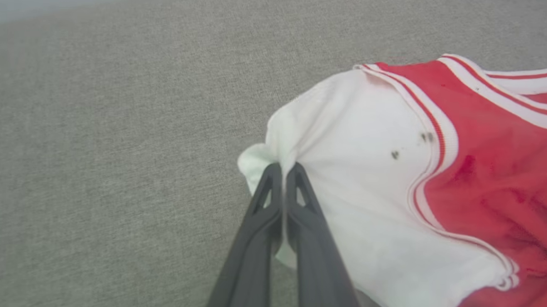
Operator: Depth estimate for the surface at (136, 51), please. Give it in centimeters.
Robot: 23.2 centimeters.
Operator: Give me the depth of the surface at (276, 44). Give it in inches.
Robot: 8.9 inches.
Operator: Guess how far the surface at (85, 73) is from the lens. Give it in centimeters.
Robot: 22.3 centimeters.
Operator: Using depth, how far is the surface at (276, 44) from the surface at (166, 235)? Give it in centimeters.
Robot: 16.5 centimeters.
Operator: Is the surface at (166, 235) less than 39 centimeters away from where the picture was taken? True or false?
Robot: True.
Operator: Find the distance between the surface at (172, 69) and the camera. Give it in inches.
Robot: 8.6 inches.
